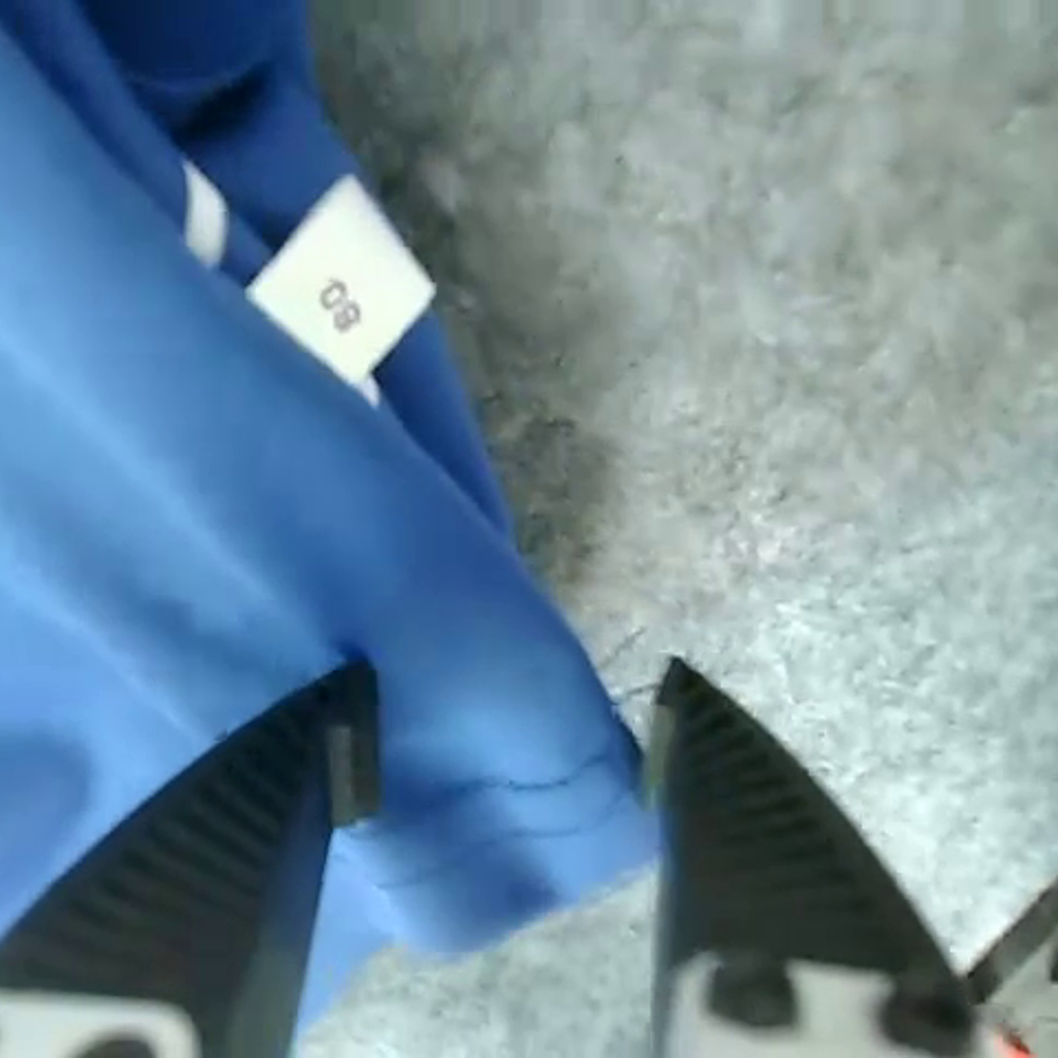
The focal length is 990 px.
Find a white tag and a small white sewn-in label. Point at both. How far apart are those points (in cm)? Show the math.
White tag: pixel (342, 287), depth ≈ 10.9 cm
Small white sewn-in label: pixel (206, 210), depth ≈ 10.6 cm
Difference in the image plane ≈ 1.6 cm
Depth difference = 10.9 − 10.6 = 0.3 cm
Distance = √(difference in the image plane² + depth difference²) = √(1.6² + 0.3²) = 1.6 cm
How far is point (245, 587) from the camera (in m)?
0.123
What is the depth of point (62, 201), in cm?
9.9
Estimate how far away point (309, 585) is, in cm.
12.3
